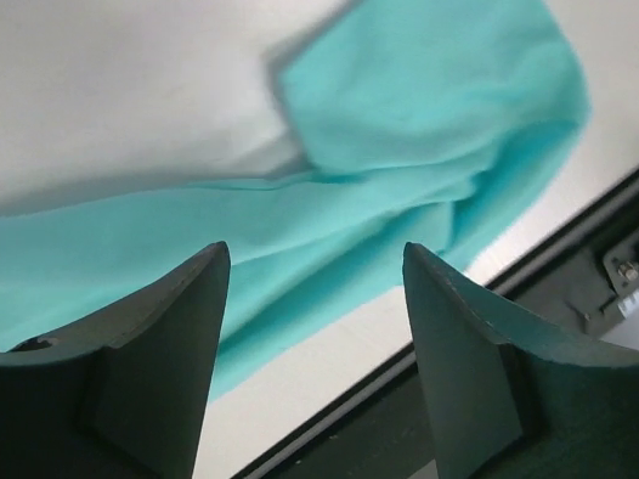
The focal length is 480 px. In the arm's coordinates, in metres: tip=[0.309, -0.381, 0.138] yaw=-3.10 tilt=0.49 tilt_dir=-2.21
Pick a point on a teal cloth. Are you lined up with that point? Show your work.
Teal cloth: pixel (436, 105)
Going straight down, the gripper lands at: (246, 123)
Gap right in the image: about 0.109 m
Gap up in the image: about -0.002 m
Image right, in the arm's axes = (cos(yaw), sin(yaw)) = (cos(-3.10), sin(-3.10)) = (-0.999, -0.042)
Image up, in the arm's axes = (-sin(yaw), cos(yaw)) = (0.042, -0.999)
Move = gap right * image right + gap up * image up = 0.109 * (-0.999, -0.042) + (-0.002) * (0.042, -0.999) = (-0.109, -0.003) m
Target = tip + move = (0.309, -0.381) + (-0.109, -0.003) = (0.200, -0.384) m
Length of the move = sqrt((-0.109)^2 + (-0.003)^2) = 0.109 m
Lined up (within 0.02 m)? 0.109 >= 0.02, so no
